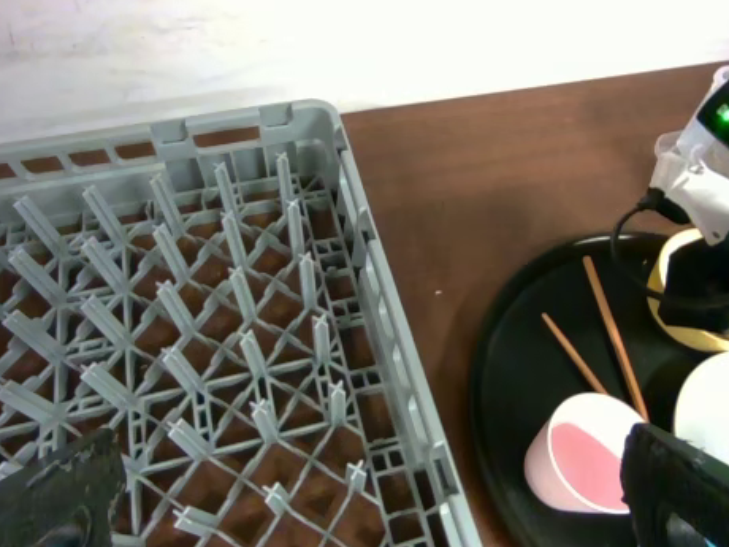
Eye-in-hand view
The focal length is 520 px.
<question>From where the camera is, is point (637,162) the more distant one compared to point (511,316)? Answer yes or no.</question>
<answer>yes</answer>
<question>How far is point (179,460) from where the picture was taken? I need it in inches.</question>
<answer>~15.4 inches</answer>
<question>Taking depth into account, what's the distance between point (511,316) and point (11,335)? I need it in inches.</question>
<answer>~17.2 inches</answer>
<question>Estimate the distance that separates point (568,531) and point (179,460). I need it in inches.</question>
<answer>~11.8 inches</answer>
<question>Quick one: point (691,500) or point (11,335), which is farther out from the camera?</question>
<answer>point (11,335)</answer>
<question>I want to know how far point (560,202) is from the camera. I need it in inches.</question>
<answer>~21.8 inches</answer>
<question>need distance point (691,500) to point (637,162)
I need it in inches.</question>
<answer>~23.8 inches</answer>
